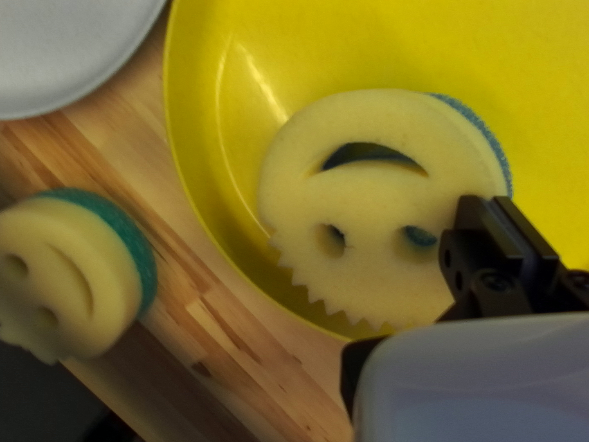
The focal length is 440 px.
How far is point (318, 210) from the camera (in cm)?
17.1
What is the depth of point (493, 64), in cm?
19.5
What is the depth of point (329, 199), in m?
0.168
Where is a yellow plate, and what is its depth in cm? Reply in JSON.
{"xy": [572, 69], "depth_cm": 19.0}
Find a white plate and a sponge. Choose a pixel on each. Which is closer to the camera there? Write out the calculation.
White plate: pixel (15, 55), depth ≈ 23.3 cm
Sponge: pixel (381, 152), depth ≈ 16.1 cm
Comparison: 16.1 < 23.3
Closer to the camera: sponge
